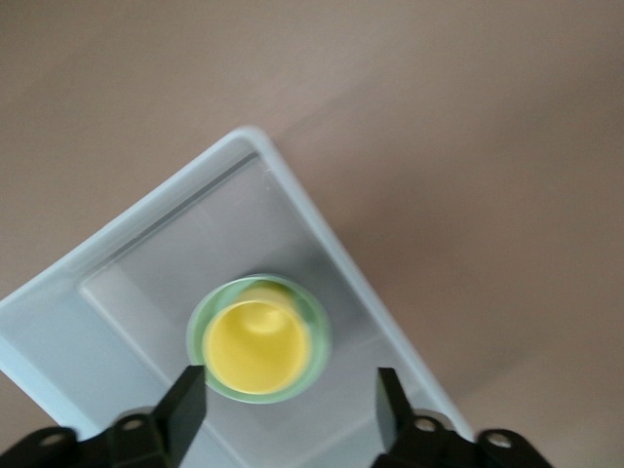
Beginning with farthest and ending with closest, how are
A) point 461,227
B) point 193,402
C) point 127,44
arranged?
1. point 461,227
2. point 127,44
3. point 193,402

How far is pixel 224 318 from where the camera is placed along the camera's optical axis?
32.5cm

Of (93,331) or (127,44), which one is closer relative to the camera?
(127,44)

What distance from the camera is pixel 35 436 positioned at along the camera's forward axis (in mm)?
102

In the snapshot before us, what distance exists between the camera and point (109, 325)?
36.1 centimetres

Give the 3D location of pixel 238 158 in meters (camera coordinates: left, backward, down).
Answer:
(0.067, -0.330, -0.070)

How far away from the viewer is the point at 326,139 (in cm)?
33.2

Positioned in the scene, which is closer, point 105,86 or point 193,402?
point 193,402

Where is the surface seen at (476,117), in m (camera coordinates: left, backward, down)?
(-0.142, -0.331, -0.106)

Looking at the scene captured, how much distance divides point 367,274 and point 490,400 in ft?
0.65

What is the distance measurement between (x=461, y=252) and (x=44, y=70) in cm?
39.7

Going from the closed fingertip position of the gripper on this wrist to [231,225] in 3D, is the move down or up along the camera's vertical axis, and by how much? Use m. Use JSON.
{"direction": "up", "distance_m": 0.074}

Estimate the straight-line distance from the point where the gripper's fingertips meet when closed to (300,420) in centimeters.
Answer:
25.8

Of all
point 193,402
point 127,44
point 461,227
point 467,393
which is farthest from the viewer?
point 467,393

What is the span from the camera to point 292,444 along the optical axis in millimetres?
396

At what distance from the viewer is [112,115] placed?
12.57 inches

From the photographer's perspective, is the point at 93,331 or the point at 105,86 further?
the point at 93,331

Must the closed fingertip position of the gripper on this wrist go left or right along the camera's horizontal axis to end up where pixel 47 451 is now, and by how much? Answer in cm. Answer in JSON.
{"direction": "left", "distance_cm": 5.9}

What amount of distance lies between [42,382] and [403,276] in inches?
13.81

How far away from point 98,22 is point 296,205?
217mm

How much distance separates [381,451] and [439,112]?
344mm

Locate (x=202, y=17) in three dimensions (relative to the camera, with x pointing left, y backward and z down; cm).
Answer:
(9.2, -30.4, -18.0)

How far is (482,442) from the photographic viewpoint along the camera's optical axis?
10.1 cm

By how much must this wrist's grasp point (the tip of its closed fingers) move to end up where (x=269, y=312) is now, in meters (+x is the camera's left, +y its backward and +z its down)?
(0.030, -0.169, 0.003)

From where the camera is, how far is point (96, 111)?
31.8 centimetres

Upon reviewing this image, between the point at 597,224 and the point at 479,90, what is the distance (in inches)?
6.87

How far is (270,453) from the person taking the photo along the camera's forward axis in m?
0.40
